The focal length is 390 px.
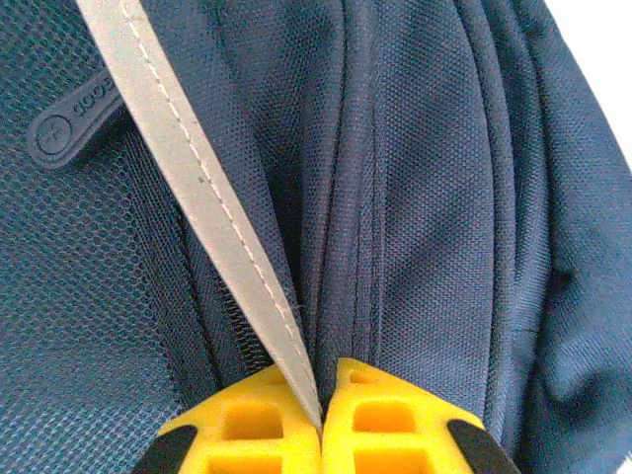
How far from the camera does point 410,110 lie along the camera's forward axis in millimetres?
108

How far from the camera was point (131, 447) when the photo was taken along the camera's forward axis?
0.097m

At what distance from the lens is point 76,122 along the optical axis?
90 millimetres

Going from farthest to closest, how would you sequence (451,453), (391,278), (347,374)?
(391,278)
(347,374)
(451,453)

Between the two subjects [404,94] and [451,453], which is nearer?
[451,453]

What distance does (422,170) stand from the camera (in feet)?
0.350

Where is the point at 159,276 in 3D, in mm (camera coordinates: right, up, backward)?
(-39, -10, -96)

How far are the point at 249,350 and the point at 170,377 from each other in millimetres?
21

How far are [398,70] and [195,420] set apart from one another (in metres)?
0.099

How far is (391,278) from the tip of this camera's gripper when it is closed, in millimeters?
32

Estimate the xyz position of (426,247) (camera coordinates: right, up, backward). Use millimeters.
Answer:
(30, -3, -106)

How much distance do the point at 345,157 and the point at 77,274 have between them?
72 millimetres

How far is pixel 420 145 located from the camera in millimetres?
107

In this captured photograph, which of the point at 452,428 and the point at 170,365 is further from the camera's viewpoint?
the point at 170,365

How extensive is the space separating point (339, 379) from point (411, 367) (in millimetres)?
35

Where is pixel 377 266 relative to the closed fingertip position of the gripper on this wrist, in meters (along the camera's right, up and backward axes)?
(0.015, 0.027, -0.009)

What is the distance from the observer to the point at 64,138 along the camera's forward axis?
0.090 meters

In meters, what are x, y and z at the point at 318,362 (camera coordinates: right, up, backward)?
(0.000, -0.029, -0.088)

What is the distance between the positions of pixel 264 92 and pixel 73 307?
0.073 metres

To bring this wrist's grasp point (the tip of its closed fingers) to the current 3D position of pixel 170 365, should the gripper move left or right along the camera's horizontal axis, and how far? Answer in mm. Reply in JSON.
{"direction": "left", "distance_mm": 39}

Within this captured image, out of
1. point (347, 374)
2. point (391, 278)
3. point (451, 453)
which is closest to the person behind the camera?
point (451, 453)

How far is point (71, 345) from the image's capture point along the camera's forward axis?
0.096m

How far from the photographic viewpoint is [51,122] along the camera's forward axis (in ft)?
0.294

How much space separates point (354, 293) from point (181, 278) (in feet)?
0.141

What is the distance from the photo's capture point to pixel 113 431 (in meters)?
0.097

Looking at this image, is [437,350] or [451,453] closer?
[451,453]
